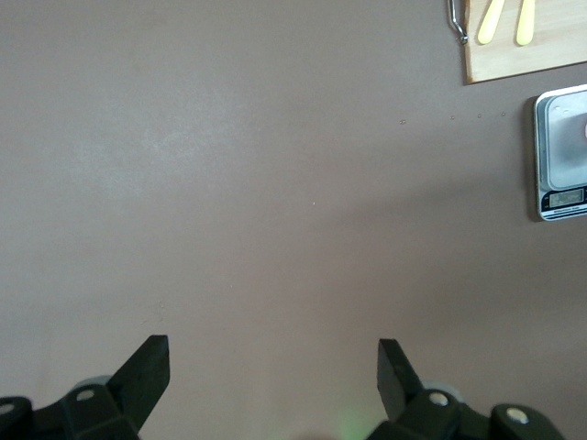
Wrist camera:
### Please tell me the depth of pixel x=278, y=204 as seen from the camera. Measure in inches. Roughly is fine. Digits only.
23

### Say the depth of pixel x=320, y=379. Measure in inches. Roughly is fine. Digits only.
26

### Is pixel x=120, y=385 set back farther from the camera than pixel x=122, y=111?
no

